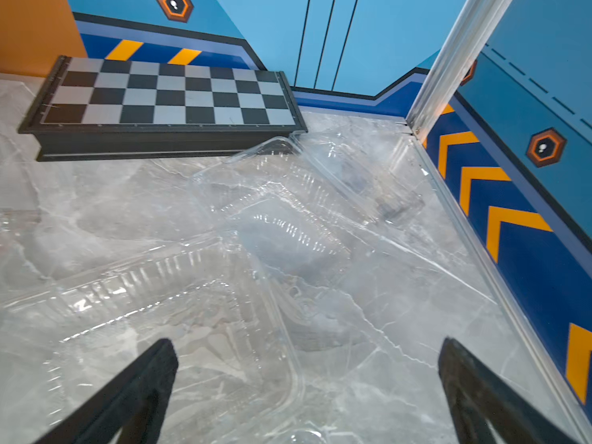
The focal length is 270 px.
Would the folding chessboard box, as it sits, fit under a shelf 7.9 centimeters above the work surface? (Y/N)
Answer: Y
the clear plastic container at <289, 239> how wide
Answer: 9.0 centimeters
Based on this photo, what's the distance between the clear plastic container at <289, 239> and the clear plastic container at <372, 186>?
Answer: 15.6 centimeters
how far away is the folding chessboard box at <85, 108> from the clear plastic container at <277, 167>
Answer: 23.6 centimeters
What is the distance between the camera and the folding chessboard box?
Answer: 31.7 centimeters
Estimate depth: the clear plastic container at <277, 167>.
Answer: 37.8 centimeters
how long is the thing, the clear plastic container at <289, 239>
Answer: 13.5 centimeters
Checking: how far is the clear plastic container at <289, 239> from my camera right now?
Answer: 30.9 centimeters
